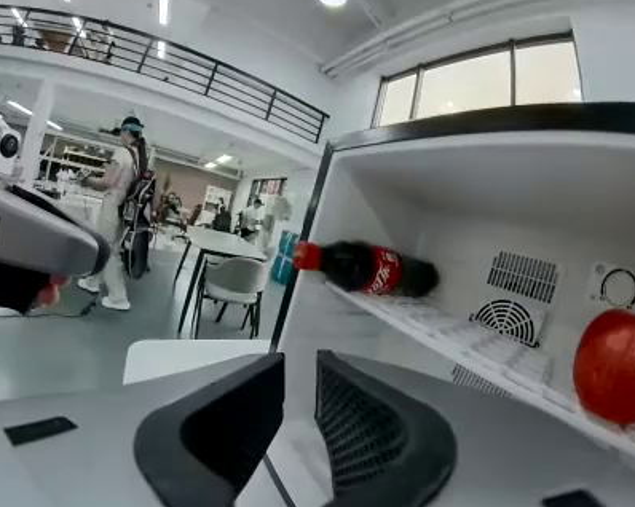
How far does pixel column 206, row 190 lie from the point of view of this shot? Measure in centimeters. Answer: 473.2
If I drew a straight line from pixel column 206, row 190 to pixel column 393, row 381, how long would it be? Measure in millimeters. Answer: 5413
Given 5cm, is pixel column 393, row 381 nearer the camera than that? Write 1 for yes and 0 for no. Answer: 0
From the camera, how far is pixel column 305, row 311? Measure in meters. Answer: 0.310
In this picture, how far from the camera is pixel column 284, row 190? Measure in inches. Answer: 207.6
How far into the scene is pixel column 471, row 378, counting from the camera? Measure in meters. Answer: 0.291
